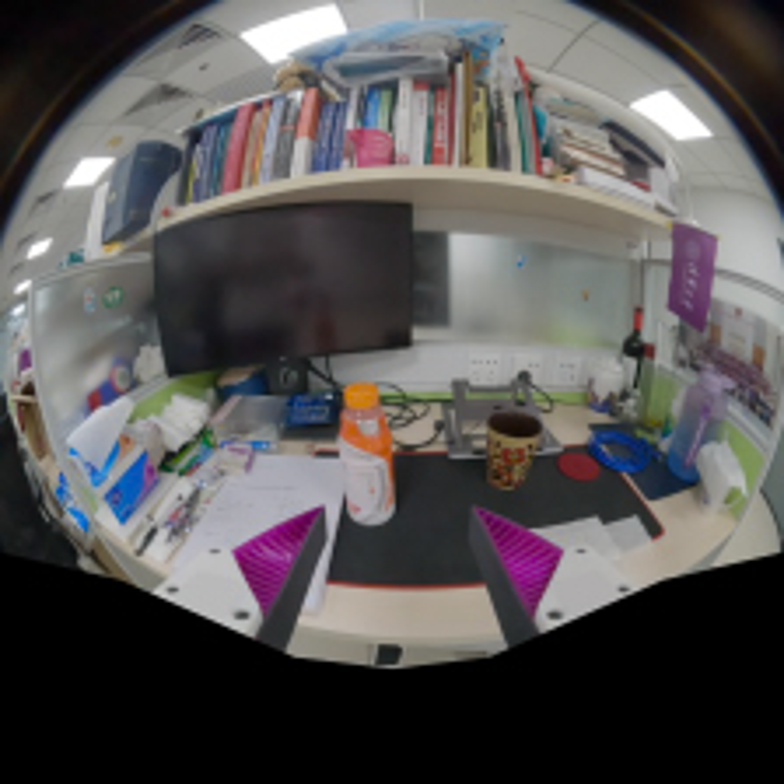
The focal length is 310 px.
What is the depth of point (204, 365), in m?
0.55
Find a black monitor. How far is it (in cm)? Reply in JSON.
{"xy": [299, 281], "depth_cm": 55.2}
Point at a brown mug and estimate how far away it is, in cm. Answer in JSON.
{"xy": [512, 439], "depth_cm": 39.7}
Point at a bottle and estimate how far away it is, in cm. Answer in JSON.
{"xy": [365, 439], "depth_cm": 33.9}
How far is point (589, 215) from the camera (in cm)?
44.5
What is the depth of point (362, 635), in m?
0.24
